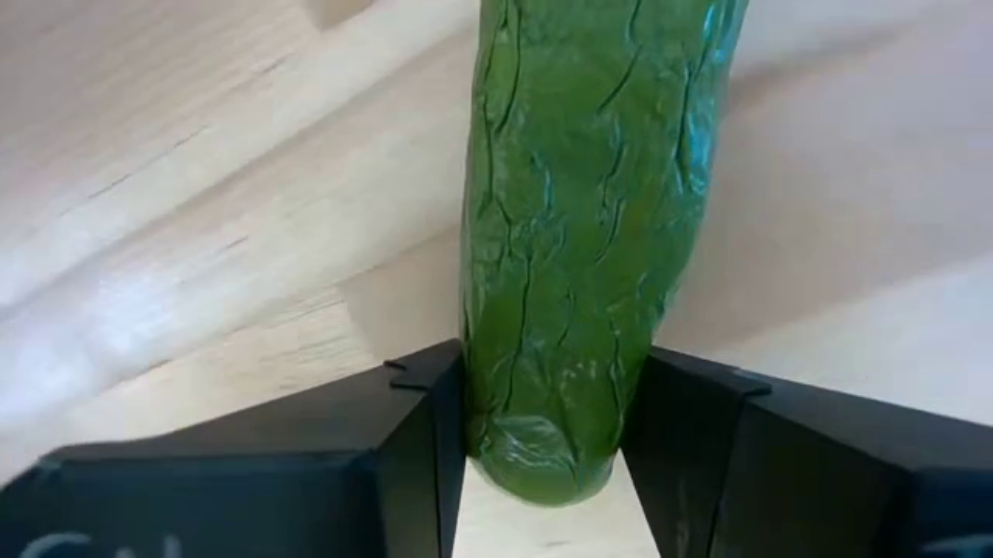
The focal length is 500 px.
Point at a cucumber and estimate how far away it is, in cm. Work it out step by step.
Pixel: (598, 233)
Edges: (462, 234), (689, 257)
Size in pixels = √((689 − 462)² + (257 − 234)²) = 228 px
Physical size ≈ 3.7 cm
Depth = focal length × physical size ÷ size in pixels = 500 × 3.7 ÷ 228 = 8.1 cm
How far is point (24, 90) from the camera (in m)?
0.108
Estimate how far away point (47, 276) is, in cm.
12.1
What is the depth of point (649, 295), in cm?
8.1
